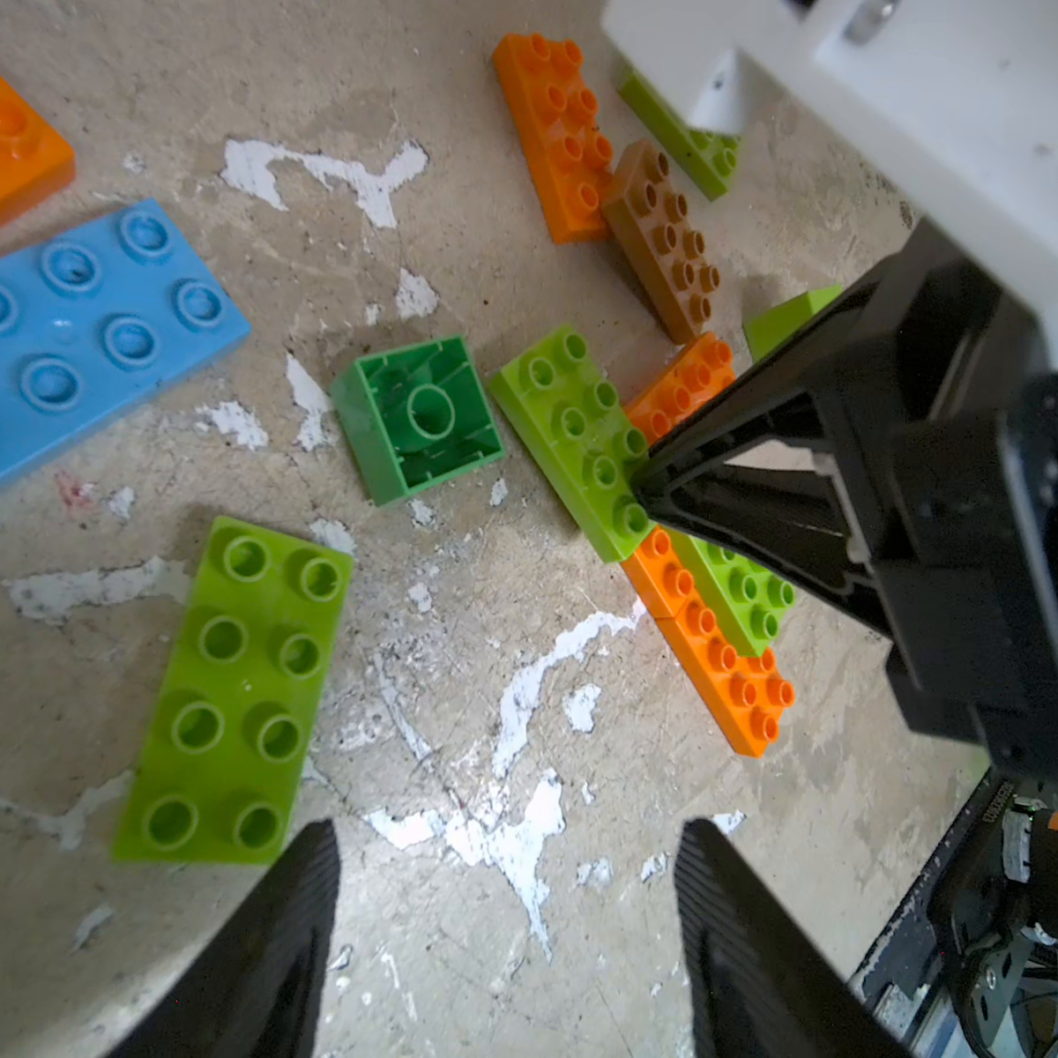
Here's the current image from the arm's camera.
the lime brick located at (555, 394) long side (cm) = 6.2
